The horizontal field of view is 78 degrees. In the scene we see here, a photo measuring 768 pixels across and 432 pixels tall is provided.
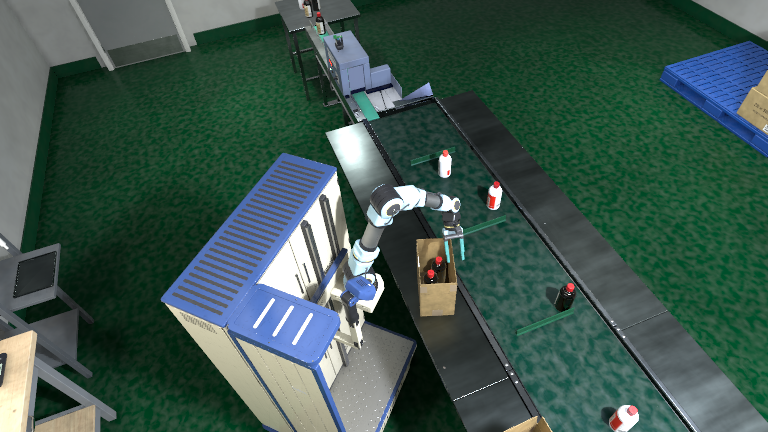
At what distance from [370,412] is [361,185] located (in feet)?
4.149

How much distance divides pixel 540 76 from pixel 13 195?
183.39 inches

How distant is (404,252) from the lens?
8.156 feet

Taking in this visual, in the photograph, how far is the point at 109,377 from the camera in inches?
115.47

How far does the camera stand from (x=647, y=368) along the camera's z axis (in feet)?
6.576

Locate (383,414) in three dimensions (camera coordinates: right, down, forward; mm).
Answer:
(-3, 1057, 2533)

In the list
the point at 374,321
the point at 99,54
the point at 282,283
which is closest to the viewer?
the point at 282,283

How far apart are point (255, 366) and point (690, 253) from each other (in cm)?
301.3

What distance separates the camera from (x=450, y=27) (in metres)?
5.419

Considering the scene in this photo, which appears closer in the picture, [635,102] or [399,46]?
[635,102]

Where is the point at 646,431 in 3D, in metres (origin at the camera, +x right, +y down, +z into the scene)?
(1.028, 0.844, 1.863)

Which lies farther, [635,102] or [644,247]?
[635,102]

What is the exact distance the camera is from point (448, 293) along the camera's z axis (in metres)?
2.087

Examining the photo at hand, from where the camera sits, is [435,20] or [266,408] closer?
[266,408]

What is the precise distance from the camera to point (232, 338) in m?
1.523

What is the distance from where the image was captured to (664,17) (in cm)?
527.2

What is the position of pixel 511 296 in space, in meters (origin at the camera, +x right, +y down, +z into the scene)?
(0.613, 0.387, 2.287)

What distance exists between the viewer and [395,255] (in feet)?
8.126

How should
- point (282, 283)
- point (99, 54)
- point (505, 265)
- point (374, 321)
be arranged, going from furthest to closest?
point (99, 54) > point (374, 321) > point (505, 265) > point (282, 283)

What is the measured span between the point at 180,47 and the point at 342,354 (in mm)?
4378

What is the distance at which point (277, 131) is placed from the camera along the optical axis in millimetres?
4392

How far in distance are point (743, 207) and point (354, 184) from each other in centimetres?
288.7

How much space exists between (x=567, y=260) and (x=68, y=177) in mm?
4121
